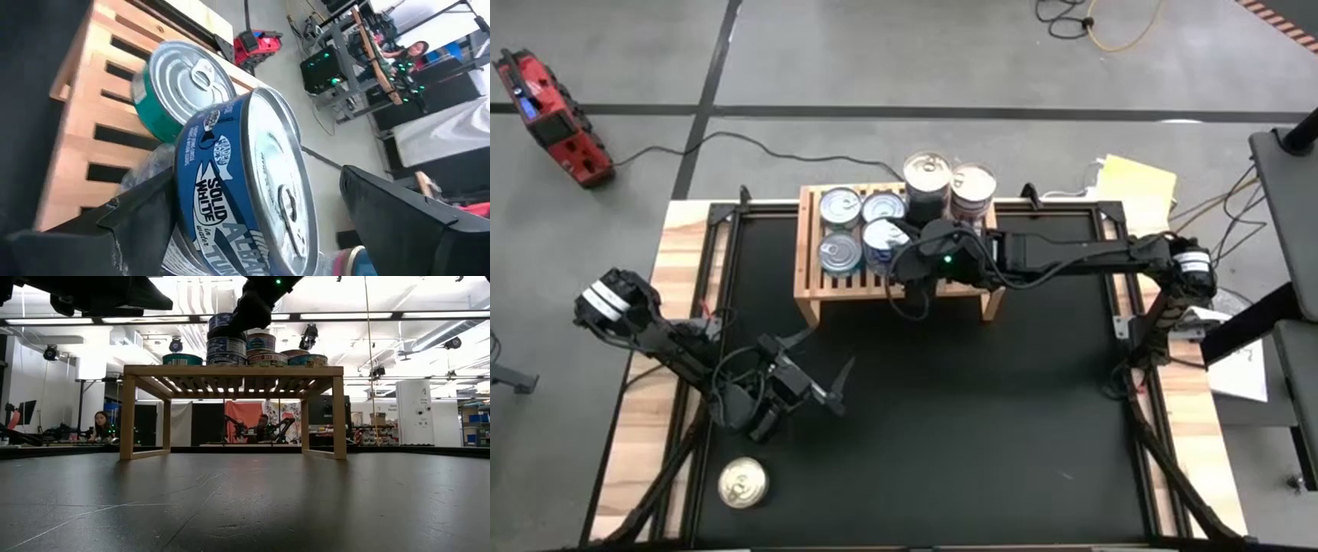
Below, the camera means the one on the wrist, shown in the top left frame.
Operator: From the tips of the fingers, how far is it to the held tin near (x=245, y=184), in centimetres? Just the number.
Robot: 3.2
